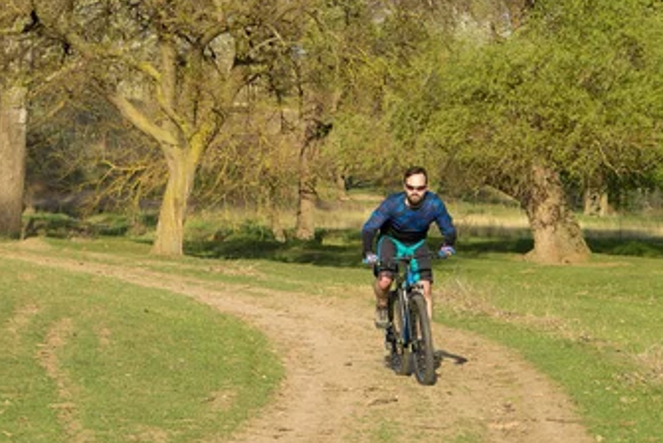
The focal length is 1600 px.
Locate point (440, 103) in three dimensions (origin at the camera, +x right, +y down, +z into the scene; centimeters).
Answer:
(305, -330, 4458)

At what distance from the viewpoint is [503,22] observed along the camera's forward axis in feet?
156

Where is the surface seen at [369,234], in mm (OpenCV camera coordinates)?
(398, 136, 16890)

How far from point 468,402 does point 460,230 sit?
56.2 m

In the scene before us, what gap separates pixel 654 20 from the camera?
46384 millimetres

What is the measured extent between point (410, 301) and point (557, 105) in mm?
28177

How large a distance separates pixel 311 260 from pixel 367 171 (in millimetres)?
3642

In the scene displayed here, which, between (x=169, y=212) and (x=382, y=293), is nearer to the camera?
(x=382, y=293)

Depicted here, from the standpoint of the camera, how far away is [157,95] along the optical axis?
4061 centimetres

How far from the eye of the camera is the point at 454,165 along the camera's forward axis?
1842 inches

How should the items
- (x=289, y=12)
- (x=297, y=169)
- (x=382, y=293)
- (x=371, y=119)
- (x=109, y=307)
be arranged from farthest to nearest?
(x=297, y=169) > (x=371, y=119) > (x=289, y=12) > (x=109, y=307) > (x=382, y=293)

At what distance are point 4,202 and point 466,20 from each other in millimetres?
15759

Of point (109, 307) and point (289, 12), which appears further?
point (289, 12)

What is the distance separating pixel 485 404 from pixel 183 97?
2612cm

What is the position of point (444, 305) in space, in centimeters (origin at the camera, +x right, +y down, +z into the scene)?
(193, 144, 2720)

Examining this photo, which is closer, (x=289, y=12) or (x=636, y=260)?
(x=289, y=12)

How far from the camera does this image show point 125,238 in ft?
203

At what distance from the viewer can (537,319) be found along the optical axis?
2489 cm

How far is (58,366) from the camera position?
18048mm

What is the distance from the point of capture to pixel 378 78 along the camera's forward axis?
3953 centimetres

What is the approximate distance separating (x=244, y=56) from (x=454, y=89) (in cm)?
683

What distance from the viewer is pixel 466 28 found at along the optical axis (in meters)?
47.4

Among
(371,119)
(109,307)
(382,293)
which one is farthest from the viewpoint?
(371,119)
